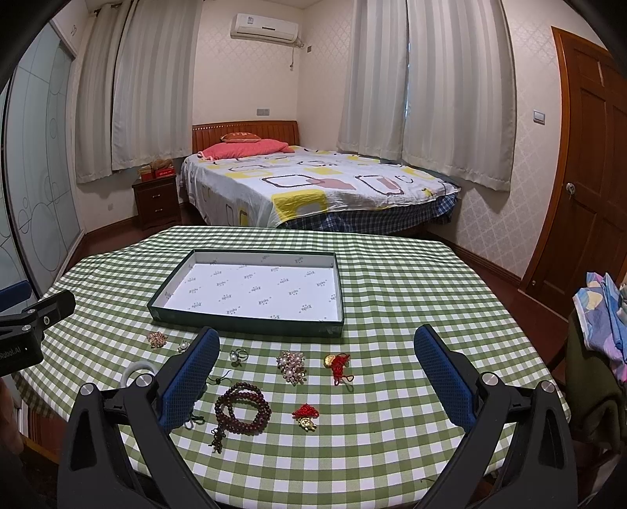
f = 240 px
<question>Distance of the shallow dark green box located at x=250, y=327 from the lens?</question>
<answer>It's about 34.0 cm away.</answer>
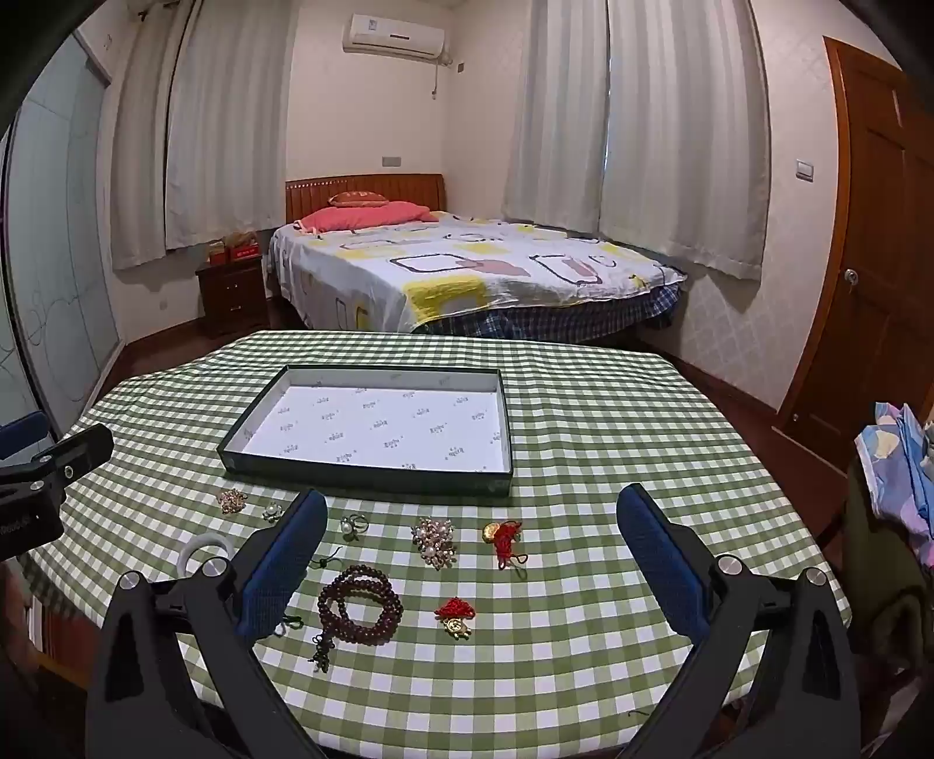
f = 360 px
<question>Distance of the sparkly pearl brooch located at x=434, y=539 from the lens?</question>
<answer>It's about 29.3 cm away.</answer>
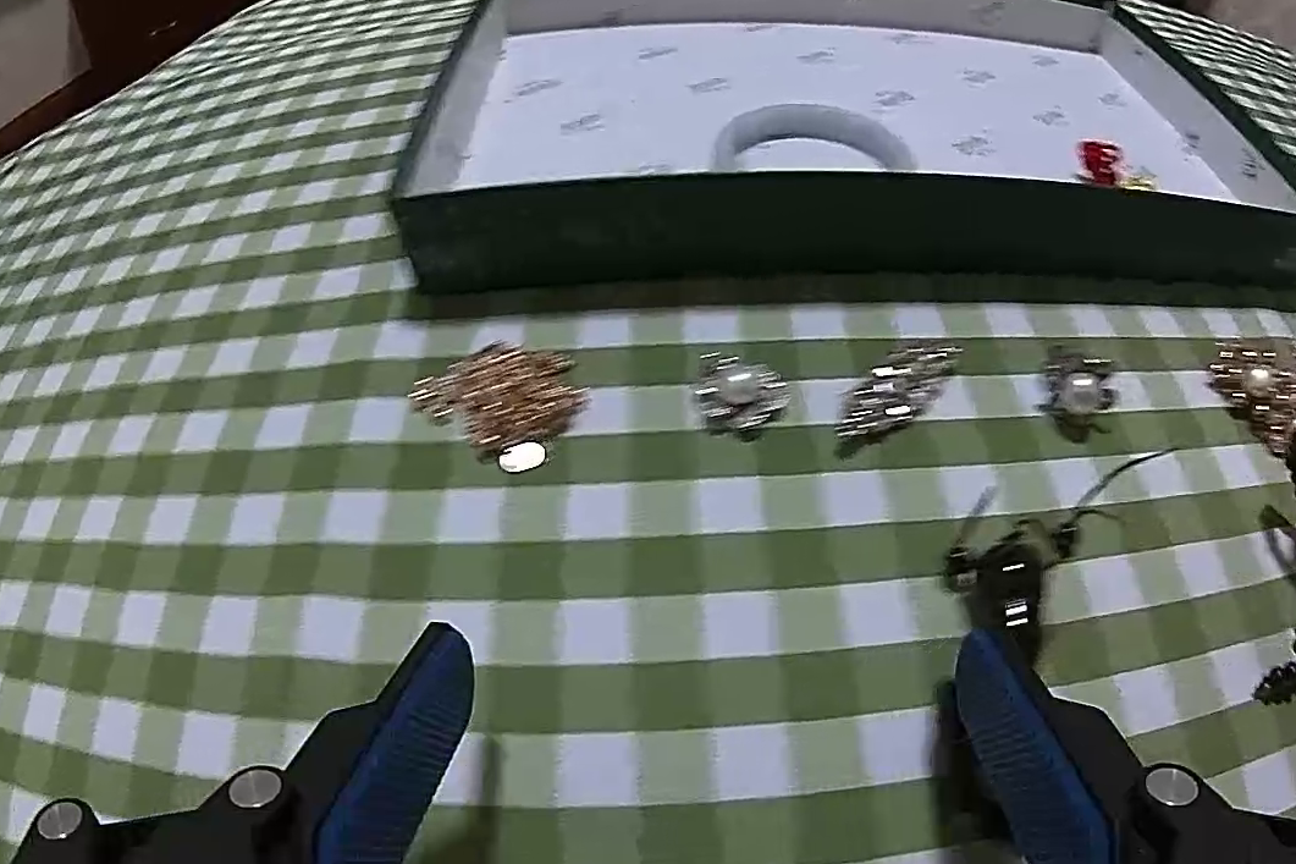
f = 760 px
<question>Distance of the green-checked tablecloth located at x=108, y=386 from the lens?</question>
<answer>It's about 18.4 cm away.</answer>
